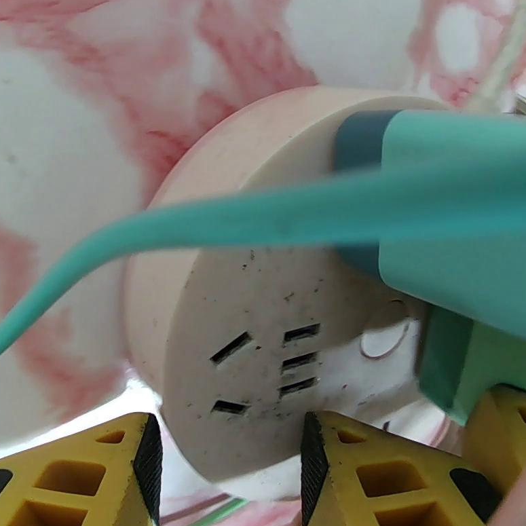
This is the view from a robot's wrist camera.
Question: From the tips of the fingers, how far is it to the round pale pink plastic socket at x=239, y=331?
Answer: 28 millimeters

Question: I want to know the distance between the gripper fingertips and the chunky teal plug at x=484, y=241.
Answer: 68 millimeters

